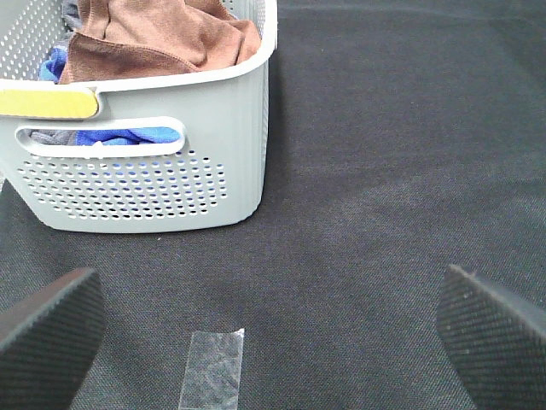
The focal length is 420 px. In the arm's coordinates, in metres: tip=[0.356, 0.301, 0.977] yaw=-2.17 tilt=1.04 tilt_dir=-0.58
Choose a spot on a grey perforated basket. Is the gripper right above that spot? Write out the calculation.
Grey perforated basket: pixel (153, 170)
Spot straight below the gripper: below the image
Error right in the image ≈ -0.097 m
Error up in the image ≈ 0.175 m
Image right, in the arm's axes = (cos(yaw), sin(yaw)) = (cos(-2.17), sin(-2.17)) = (-0.564, -0.826)
Image up, in the arm's axes = (-sin(yaw), cos(yaw)) = (0.826, -0.564)
Move = error right × image right + error up × image up = -0.097 × (-0.564, -0.826) + 0.175 × (0.826, -0.564) = (0.199, -0.019) m
Target = tip + move = (0.356, 0.301) + (0.199, -0.019) = (0.555, 0.282) m
Length of the move = √(0.199² + (-0.019)²) = 0.200 m
Lined up (within 0.02 m)? 0.200 ≥ 0.02, so no
